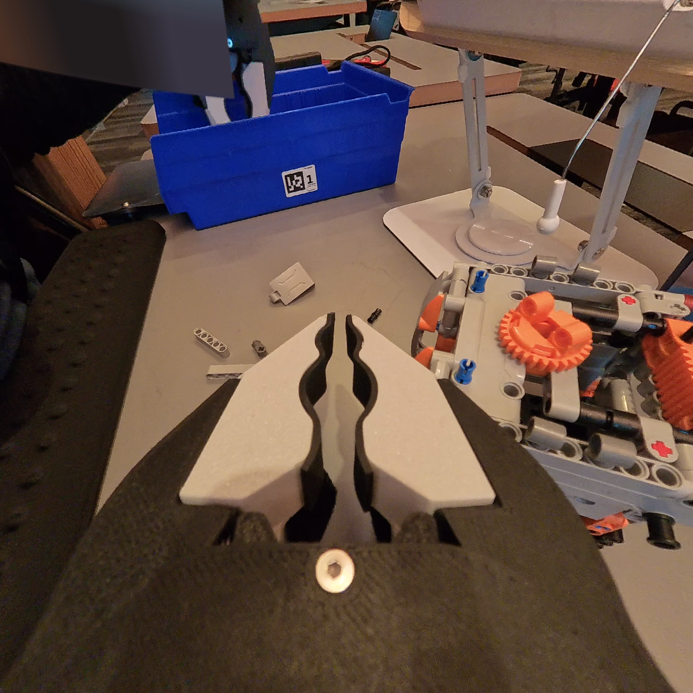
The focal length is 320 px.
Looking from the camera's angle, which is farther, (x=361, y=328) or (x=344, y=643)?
(x=361, y=328)

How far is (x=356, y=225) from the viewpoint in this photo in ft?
1.23

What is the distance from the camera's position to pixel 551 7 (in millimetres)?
169

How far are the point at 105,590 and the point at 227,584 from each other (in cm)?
2.0

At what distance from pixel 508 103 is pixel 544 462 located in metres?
0.79

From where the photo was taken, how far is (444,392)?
0.09 metres

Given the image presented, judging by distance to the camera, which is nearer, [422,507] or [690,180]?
[422,507]

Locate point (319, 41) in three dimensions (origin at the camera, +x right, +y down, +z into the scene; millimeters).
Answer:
(-97, -1097, 1171)

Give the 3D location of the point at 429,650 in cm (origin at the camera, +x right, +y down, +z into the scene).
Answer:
(1.1, 4.0, 4.2)

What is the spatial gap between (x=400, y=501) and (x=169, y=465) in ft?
0.16

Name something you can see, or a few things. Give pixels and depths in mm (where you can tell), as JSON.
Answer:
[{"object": "half-built model", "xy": [558, 380], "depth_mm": 106}, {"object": "grey flat panel", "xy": [292, 283], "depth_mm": 287}, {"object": "grey holed beam", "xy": [211, 342], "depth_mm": 254}, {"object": "black pin", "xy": [375, 315]}, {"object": "orange gear", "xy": [546, 334], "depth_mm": 115}]

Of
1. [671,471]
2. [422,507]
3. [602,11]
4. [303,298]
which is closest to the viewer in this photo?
[422,507]

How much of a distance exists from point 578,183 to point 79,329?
1.889 ft

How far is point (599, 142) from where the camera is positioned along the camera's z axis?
0.49 meters

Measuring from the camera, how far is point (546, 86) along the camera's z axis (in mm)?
3114

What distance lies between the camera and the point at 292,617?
44 mm

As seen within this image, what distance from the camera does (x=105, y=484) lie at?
0.19 meters

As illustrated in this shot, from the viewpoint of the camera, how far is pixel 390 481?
0.07 metres
